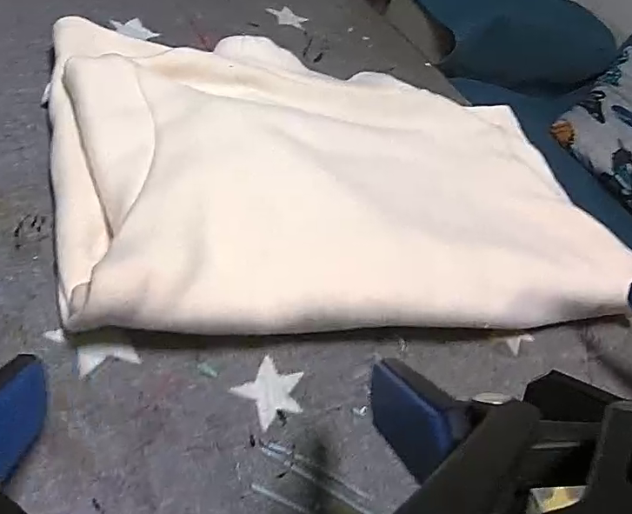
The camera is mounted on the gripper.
### Check whether the distance from the camera to the spot at pixel column 138, row 30 is below 17 cm. Answer yes or no.
No.

### Check whether the distance from the camera to the spot at pixel column 573, row 130 is below 220 cm. Answer yes or no.
Yes.

### Check whether the distance from the camera to the spot at pixel column 240, row 430 is below 10 cm. Answer yes or no.
No.

### Check whether the distance from the camera to the spot at pixel column 555, row 113 is below 300 cm. Answer yes or no.
Yes.

